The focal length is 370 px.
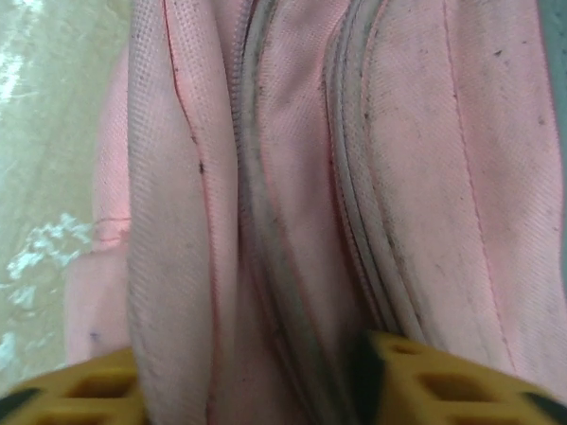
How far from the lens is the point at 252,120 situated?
3.59 inches

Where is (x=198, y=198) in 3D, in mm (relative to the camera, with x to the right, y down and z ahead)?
(-17, -3, 72)

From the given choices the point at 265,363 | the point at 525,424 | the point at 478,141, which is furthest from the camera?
the point at 478,141

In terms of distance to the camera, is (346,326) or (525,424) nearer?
(525,424)

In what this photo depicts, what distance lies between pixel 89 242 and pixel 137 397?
0.063m

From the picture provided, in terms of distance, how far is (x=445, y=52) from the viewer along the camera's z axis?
11.7 cm

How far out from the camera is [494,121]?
12.1cm

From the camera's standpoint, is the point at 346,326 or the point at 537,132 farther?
the point at 537,132

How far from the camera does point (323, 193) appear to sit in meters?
0.100

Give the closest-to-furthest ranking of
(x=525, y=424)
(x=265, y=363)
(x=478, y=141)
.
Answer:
(x=525, y=424) → (x=265, y=363) → (x=478, y=141)

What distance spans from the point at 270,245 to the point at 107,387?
0.143 feet

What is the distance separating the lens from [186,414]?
0.202ft

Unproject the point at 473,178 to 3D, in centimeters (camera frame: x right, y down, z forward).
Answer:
(6.1, -1.1, 11.9)

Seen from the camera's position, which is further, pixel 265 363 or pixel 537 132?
pixel 537 132

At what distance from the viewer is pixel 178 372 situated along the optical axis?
0.062m

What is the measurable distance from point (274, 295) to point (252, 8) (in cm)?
7.2

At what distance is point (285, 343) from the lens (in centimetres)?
9.1

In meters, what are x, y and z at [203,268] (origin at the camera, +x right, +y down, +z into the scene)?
(-0.015, 0.011, 0.070)

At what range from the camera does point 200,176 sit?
0.073 m

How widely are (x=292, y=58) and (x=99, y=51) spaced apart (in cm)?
5.7

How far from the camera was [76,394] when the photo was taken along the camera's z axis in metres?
0.062

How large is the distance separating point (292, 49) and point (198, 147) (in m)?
0.044

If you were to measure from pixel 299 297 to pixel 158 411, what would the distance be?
41mm
